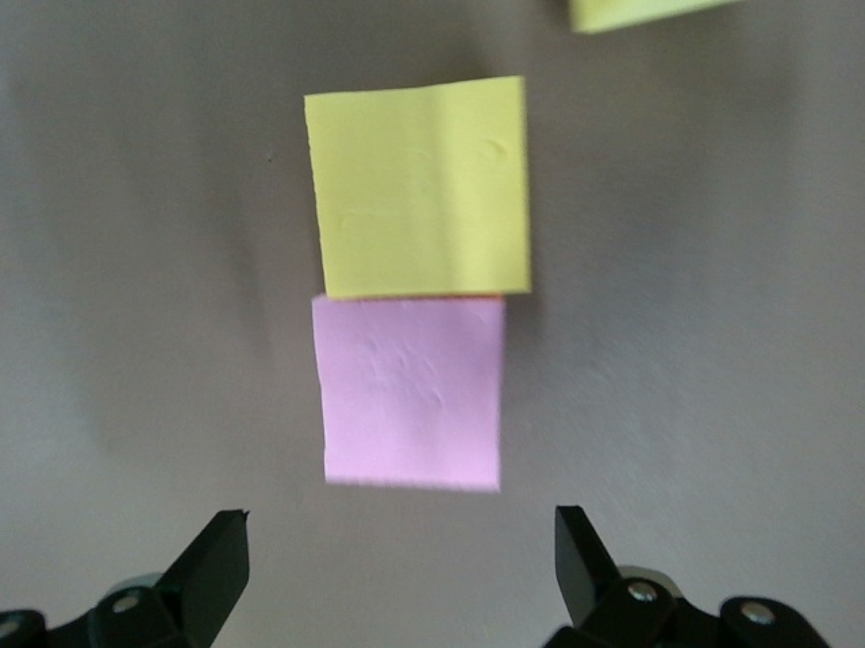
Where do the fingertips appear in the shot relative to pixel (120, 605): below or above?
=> The fingertips appear above pixel (120, 605) in the shot.
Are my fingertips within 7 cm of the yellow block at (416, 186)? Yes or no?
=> no
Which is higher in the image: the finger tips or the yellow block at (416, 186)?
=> In the image, the yellow block at (416, 186) appears higher than the finger tips.
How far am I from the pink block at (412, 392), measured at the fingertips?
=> My estimate: 1.5 in.
